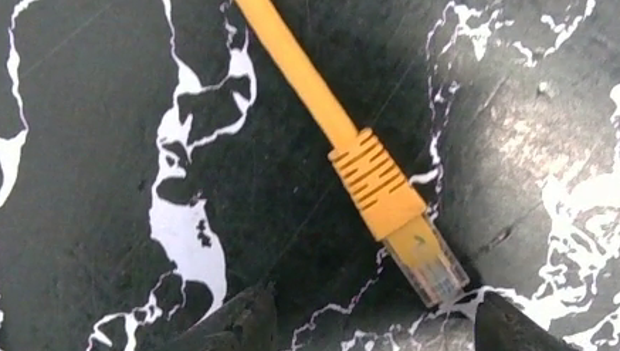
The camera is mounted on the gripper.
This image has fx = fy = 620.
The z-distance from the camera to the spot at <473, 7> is 132 mm.
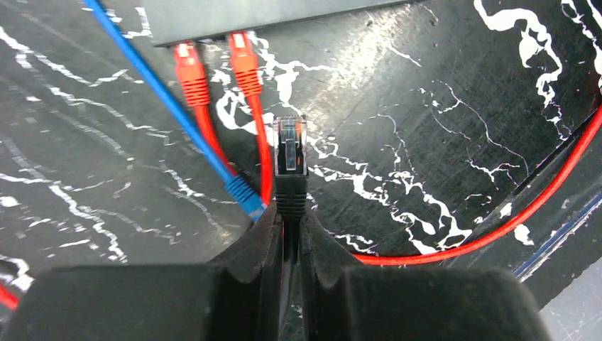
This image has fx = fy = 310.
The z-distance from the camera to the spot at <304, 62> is 183 mm.
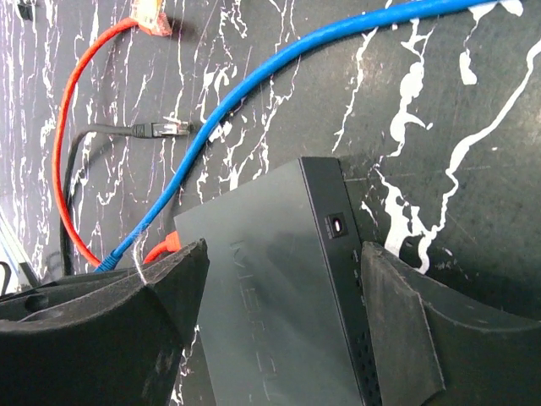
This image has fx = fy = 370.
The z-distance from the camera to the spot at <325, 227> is 141 mm.
